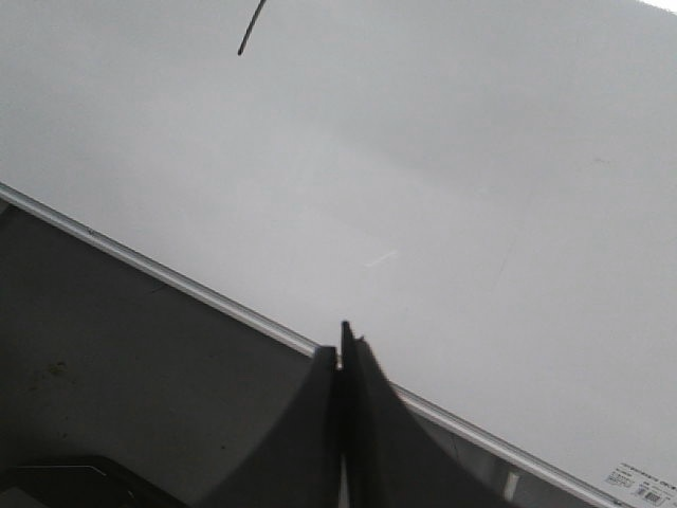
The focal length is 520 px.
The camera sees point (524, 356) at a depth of 40.1 cm.
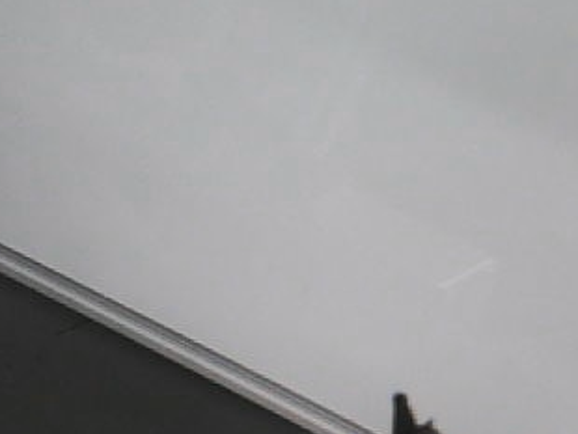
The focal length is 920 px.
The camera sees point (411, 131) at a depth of 39.0 cm.
